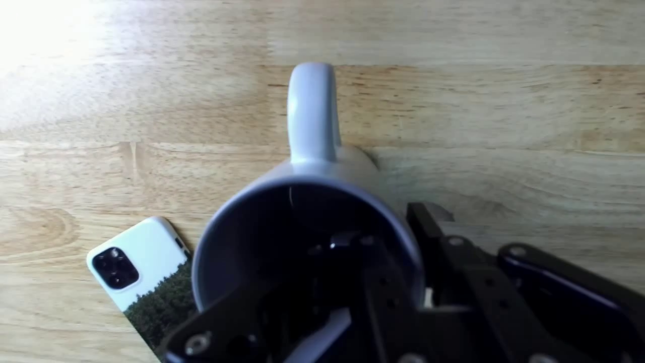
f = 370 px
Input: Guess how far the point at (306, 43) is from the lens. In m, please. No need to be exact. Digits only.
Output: 0.23
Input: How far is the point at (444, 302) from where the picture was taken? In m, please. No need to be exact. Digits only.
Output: 0.13
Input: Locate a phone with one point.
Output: (144, 261)
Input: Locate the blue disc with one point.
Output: no blue disc in this image
